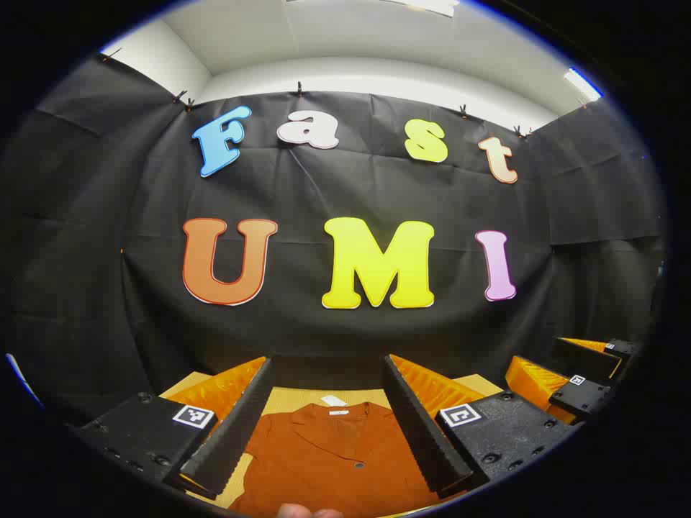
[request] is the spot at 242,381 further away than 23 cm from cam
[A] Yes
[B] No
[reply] B
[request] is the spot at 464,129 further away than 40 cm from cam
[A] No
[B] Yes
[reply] B
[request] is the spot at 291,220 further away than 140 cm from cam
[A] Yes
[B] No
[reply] B
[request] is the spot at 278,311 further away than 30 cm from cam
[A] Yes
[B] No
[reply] A
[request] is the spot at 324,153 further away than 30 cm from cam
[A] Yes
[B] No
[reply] A
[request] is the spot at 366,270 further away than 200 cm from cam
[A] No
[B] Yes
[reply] A
